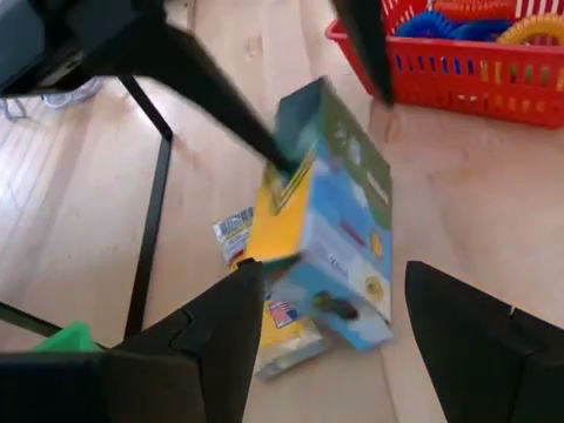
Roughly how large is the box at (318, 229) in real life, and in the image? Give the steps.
Actual size: about 11.0 cm
Edge pixels: (317, 80), (319, 321)
Apparent size = sqrt((319 - 317)^2 + (321 - 80)^2) = 241 px
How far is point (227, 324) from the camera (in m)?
0.07
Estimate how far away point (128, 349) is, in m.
0.06
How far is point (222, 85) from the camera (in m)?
0.15
